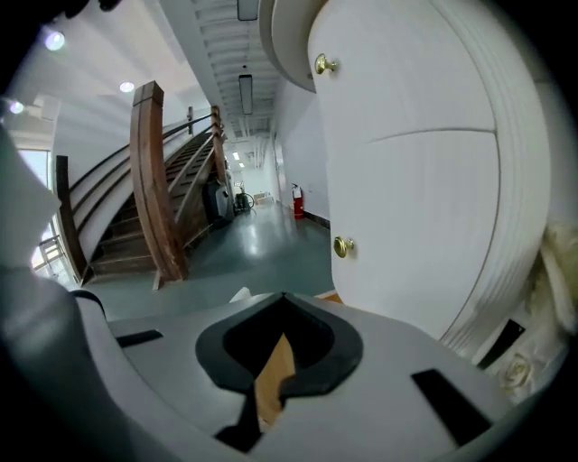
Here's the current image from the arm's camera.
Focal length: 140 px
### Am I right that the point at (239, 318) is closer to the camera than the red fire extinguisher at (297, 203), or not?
yes

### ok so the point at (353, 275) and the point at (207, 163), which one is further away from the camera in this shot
point at (207, 163)

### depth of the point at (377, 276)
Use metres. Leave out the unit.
0.13

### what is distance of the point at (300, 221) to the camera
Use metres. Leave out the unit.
1.91

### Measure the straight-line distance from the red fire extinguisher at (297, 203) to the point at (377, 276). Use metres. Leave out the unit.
1.99

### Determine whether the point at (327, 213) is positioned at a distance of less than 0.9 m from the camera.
no

